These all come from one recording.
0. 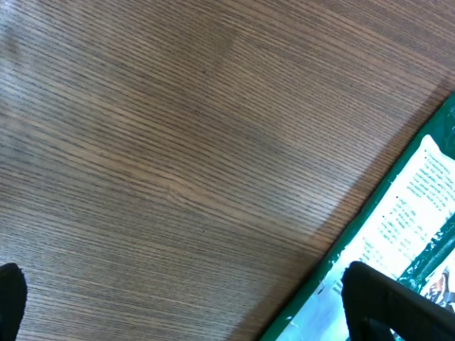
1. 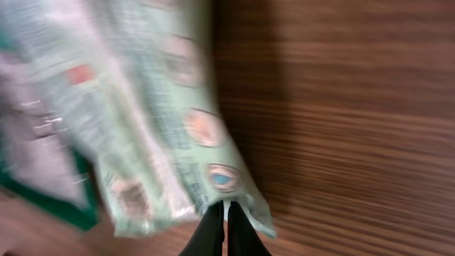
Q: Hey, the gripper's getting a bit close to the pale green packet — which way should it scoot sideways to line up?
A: Left
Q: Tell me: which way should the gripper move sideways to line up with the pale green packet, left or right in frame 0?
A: Right
